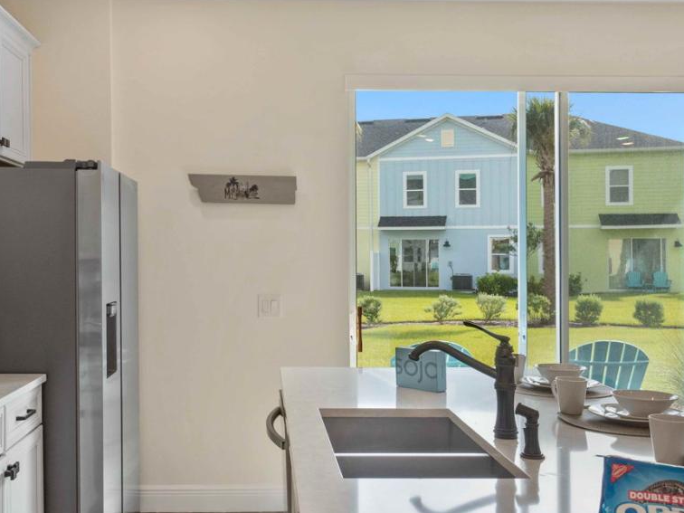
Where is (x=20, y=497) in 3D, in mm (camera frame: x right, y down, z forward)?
(-1095, 820, 2589)

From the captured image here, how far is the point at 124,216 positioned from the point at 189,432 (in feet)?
3.89

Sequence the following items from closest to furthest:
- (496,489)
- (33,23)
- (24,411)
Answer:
1. (496,489)
2. (24,411)
3. (33,23)

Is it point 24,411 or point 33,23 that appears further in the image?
point 33,23

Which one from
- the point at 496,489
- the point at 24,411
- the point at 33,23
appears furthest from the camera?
the point at 33,23

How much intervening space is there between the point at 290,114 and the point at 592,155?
159 centimetres

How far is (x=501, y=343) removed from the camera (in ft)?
6.39

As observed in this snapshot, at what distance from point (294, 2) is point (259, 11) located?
0.61 ft

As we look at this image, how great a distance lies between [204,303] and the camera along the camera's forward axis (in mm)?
3942

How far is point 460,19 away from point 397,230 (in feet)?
3.64

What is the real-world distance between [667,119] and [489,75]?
98 cm

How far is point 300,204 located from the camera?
403cm

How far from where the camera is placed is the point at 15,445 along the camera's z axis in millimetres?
2535

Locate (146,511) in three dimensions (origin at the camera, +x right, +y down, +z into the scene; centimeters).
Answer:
(-99, 128, 388)

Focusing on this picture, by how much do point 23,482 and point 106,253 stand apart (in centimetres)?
92

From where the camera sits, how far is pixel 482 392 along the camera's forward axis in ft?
8.21

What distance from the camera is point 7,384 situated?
8.68 feet

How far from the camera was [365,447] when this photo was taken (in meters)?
2.18

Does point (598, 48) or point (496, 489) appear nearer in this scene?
point (496, 489)

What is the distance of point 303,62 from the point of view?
4.04 m

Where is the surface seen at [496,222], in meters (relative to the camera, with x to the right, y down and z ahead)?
(0.79, -0.18, 4.29)

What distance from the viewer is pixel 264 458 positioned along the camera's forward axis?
398 cm

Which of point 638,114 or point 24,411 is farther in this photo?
point 638,114
